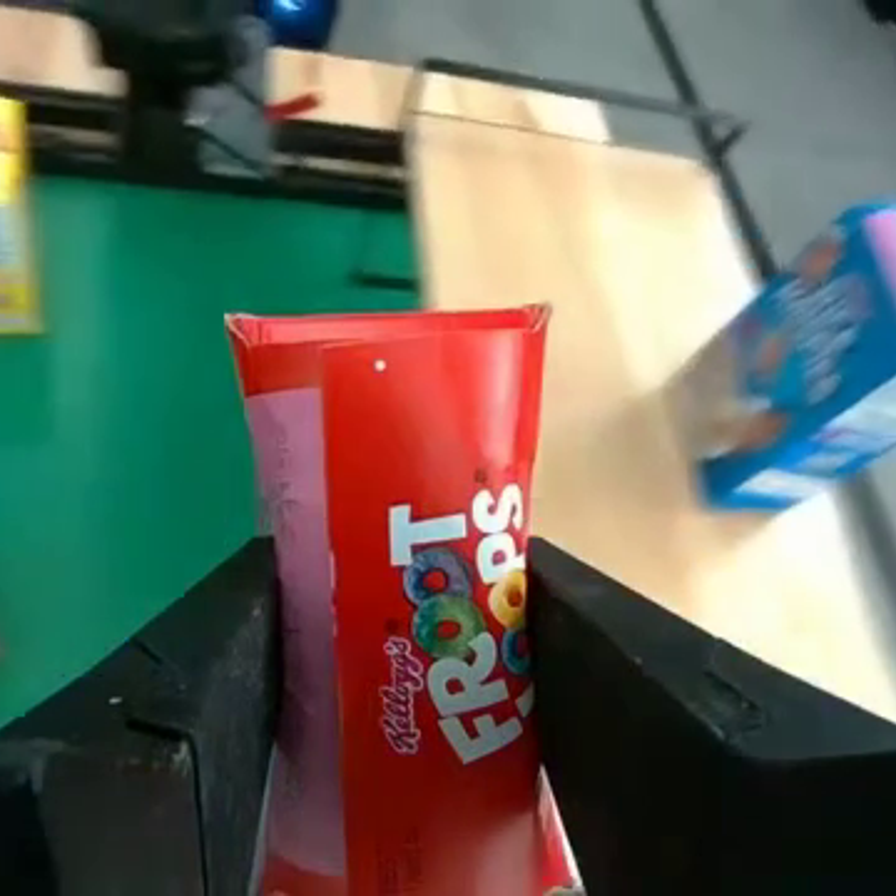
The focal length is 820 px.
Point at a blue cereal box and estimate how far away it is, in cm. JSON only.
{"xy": [859, 349], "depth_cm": 29.5}
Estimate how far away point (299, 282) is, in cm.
58.0
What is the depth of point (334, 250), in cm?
60.1
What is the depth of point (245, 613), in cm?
8.2
